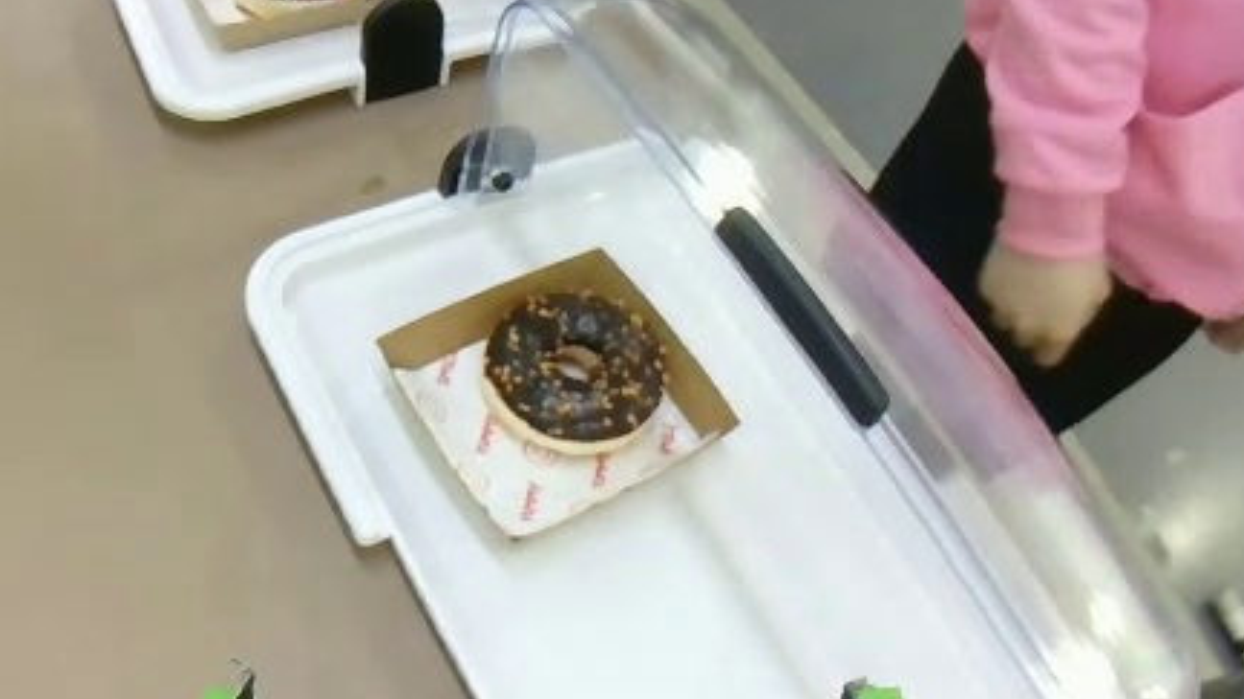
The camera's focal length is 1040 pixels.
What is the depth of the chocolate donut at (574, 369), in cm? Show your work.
Actual size ≈ 9.1 cm
Opposite edges: (485, 373), (663, 373)
Size in the image = 663 - 485 = 178 px
Depth = focal length * actual size / size in the image = 1040 * 9.1 / 178 = 53.2 cm
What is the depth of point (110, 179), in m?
0.579
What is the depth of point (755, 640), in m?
0.496
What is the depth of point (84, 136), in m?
0.594
